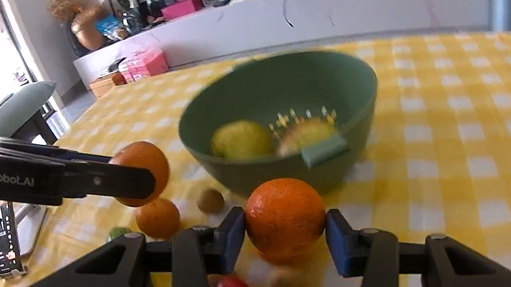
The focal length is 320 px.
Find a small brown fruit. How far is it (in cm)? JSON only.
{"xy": [210, 201], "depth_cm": 29.0}
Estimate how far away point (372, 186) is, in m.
0.28
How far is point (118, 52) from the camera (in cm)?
202.5
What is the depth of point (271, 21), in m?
1.68
